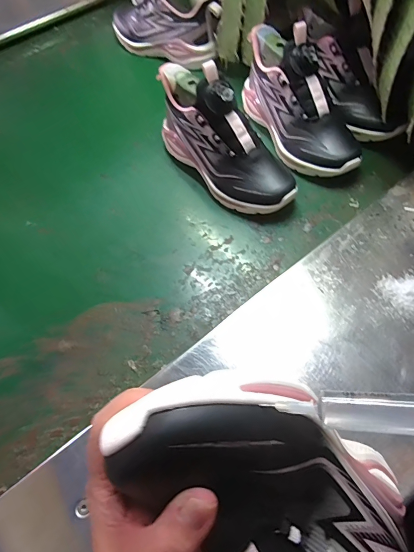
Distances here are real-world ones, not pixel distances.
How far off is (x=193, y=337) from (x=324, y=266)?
0.596 ft

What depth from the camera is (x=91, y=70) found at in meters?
0.713

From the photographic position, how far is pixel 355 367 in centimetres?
36.9

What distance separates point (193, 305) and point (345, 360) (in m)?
0.187

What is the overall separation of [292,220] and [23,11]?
78.5 centimetres

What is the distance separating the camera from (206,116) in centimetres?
46.7

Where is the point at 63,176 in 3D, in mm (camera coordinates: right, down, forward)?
(-230, -160, 566)

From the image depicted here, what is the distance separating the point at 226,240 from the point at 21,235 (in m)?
0.296

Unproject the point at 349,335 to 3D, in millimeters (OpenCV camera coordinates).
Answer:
(156, 65, 385)

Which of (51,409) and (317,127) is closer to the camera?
(51,409)

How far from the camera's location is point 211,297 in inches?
17.69

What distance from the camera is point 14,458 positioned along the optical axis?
1.212 ft

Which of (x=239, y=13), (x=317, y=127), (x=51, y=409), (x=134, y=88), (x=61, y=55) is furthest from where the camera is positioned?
(x=61, y=55)

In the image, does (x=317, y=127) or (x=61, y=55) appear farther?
(x=61, y=55)

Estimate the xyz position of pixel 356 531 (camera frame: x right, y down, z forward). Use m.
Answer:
(0.083, 0.142, 0.196)

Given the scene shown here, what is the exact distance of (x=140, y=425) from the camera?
155 millimetres

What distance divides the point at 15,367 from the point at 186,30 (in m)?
0.616

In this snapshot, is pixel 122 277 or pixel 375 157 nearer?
pixel 122 277

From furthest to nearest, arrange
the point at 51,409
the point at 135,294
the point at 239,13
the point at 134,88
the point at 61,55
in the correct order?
the point at 61,55, the point at 134,88, the point at 239,13, the point at 135,294, the point at 51,409

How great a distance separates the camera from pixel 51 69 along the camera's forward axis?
71.9 centimetres

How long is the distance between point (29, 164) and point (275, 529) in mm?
620

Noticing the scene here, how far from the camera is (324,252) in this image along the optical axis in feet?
1.440

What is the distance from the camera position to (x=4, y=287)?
1.554ft
